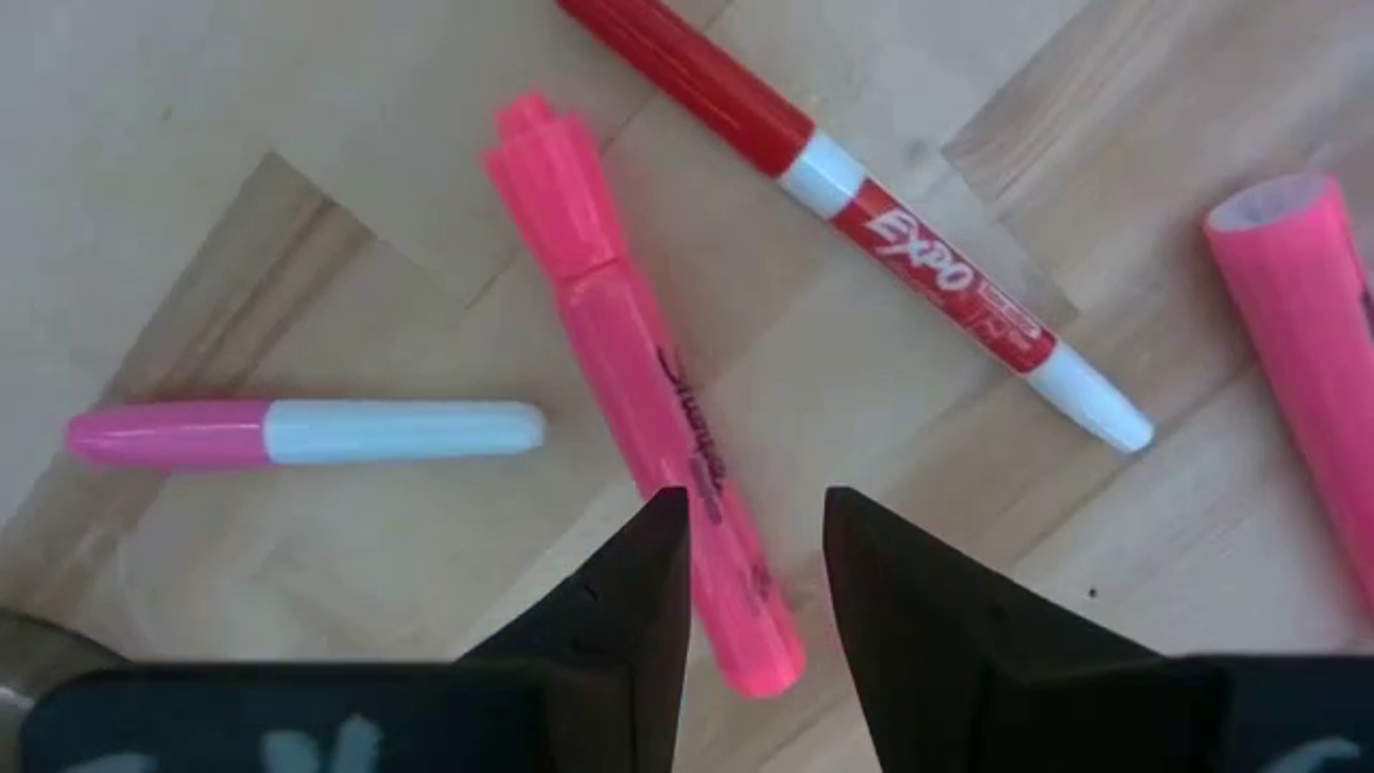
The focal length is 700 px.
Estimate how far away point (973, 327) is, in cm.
12.7
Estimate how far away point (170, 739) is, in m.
0.037
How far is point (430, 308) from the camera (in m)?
0.131
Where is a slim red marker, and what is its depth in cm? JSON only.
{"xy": [694, 71], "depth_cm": 11.1}
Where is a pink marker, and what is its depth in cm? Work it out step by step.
Location: (222, 432)
Opposite edges: (67, 439), (543, 426)
Apparent size = sqrt((543 - 67)^2 + (439 - 426)^2) = 476 px
Real size ≈ 8.8 cm
Depth = focal length * real size / apparent size = 700 * 8.8 / 476 = 12.9 cm
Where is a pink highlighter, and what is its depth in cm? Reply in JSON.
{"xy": [542, 164], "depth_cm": 11.2}
